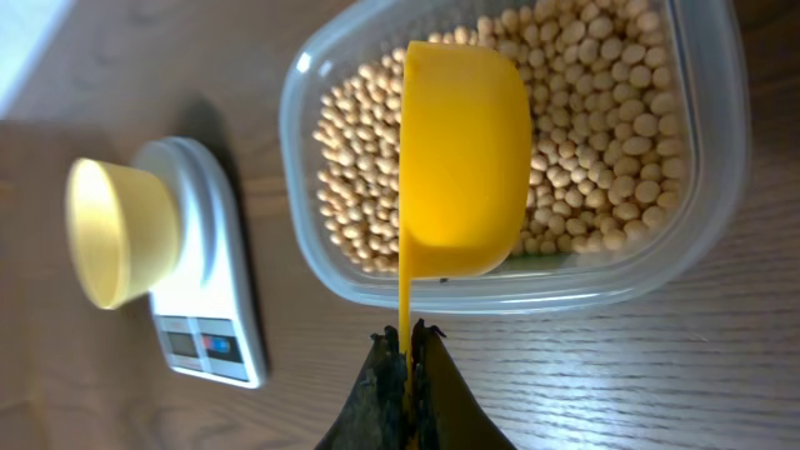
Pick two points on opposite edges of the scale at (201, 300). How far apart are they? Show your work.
True size: about 21.6 cm
Edge pixels: (171, 138), (216, 380)
Size in pixels = sqrt((216 - 171)^2 + (380 - 138)^2) = 246 px
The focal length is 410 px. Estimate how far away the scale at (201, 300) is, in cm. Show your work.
Depth = focal length * true size / size in pixels = 410 * 21.6 / 246 = 36.0 cm
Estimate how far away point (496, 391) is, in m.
0.215
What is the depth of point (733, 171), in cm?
9.2
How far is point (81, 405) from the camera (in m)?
0.665
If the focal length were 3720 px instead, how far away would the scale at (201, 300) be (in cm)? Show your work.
Depth = focal length * true size / size in pixels = 3720 * 21.6 / 246 = 326.6 cm
